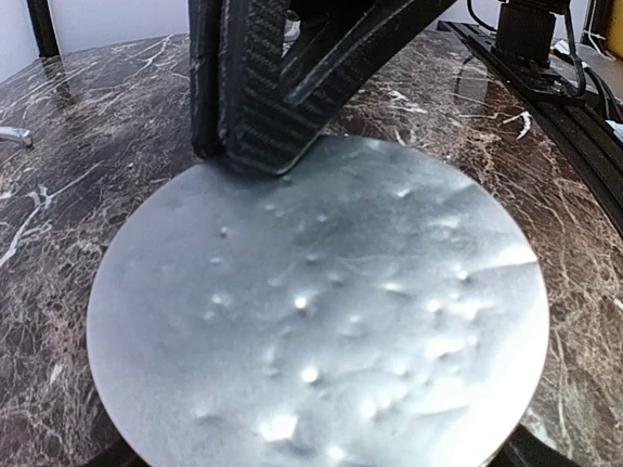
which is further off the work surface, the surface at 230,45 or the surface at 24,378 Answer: The surface at 230,45.
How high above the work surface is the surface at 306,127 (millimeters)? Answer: Approximately 76 millimeters.
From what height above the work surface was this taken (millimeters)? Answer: Approximately 114 millimeters.
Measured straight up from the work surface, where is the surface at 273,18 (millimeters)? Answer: Approximately 99 millimeters.
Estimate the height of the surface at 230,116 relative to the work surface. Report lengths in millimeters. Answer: Approximately 82 millimeters.
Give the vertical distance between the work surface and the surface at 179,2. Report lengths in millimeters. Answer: Approximately 40 millimeters.
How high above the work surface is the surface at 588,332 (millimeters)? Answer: Approximately 0 millimeters.
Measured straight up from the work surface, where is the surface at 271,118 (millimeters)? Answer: Approximately 79 millimeters.
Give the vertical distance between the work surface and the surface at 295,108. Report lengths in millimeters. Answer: Approximately 80 millimeters.
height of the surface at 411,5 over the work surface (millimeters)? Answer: Approximately 99 millimeters.
